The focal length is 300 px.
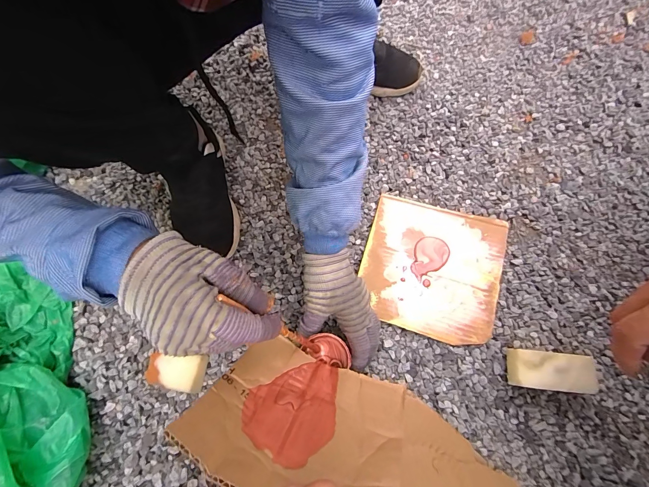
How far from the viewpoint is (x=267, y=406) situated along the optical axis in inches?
9.65

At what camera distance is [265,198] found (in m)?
0.465

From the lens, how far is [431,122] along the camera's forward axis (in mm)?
490

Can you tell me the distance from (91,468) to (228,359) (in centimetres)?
19.8

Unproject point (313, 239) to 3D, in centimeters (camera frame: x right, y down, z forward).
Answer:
(-1.1, -0.4, 30.7)

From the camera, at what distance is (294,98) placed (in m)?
0.253

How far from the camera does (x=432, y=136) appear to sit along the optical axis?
48.5 centimetres

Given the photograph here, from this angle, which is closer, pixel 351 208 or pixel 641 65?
pixel 351 208

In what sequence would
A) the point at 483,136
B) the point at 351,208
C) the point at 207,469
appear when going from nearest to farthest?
the point at 207,469 → the point at 351,208 → the point at 483,136

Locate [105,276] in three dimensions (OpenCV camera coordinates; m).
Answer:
(-0.157, 0.023, 0.219)

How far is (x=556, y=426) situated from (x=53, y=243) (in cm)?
51.5

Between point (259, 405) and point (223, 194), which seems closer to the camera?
point (259, 405)

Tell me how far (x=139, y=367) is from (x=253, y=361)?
0.710 feet

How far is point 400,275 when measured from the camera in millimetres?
406

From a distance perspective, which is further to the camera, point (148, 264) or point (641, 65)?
point (641, 65)

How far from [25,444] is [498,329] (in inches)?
21.70

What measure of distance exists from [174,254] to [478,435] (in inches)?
14.87

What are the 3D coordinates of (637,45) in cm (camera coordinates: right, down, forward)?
(53.3, -33.7, 51.9)

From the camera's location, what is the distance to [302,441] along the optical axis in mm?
225

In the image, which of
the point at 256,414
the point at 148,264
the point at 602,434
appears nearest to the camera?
the point at 148,264

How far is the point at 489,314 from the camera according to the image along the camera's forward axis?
1.275ft

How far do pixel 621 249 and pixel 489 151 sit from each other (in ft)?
0.714

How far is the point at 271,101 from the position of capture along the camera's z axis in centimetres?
52.6
